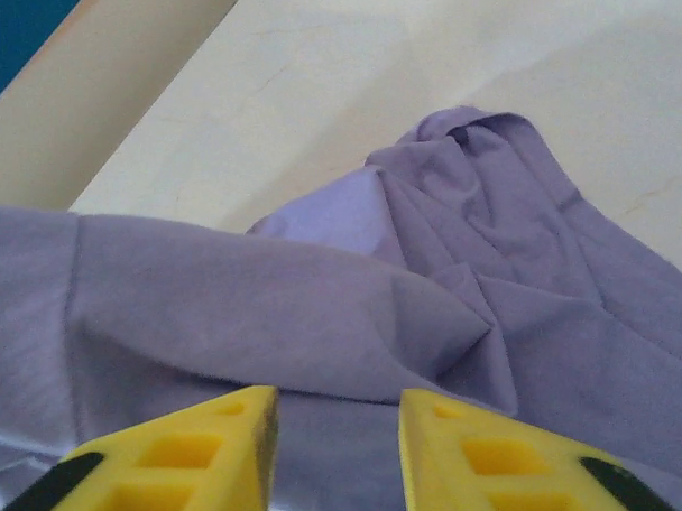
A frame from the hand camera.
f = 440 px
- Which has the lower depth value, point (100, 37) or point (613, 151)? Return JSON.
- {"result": "point (613, 151)"}
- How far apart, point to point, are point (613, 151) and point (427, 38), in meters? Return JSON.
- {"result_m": 0.230}
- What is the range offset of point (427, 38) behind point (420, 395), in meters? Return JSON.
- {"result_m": 0.376}
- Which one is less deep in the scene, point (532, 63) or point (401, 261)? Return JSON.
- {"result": "point (401, 261)"}
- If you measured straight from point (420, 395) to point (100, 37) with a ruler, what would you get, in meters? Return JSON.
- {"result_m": 0.743}
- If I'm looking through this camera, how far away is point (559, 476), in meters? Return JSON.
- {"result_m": 0.061}
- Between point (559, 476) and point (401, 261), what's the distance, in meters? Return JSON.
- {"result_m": 0.223}
